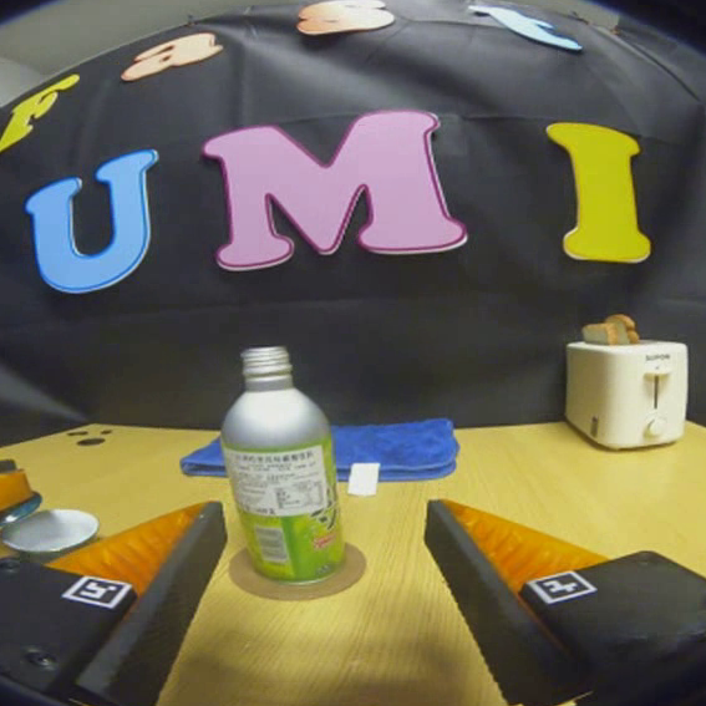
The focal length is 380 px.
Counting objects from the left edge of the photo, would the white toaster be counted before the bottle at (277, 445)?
no
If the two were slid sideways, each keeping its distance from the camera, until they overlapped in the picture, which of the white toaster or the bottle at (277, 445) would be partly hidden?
the white toaster
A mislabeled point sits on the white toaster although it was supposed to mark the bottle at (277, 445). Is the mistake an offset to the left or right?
right
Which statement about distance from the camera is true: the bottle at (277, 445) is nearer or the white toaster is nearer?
the bottle is nearer
